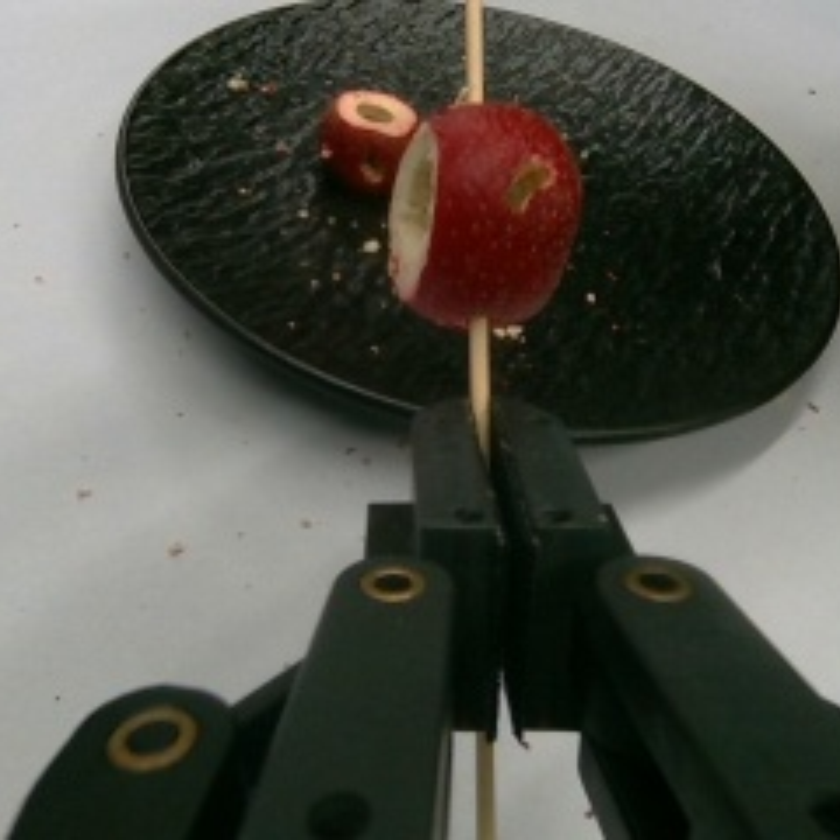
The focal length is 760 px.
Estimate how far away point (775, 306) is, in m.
0.205
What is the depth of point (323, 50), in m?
0.261
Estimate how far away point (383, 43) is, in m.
0.271
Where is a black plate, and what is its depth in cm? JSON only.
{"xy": [684, 327], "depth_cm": 20.1}
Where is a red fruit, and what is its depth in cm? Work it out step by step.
Location: (488, 194)
Opposite edges: (484, 103), (484, 316)
Span in pixels = 316 - 103 = 213 px
True span ≈ 2.4 cm
Distance = focal length × true span / span in pixels = 760 × 2.4 / 213 = 8.6 cm
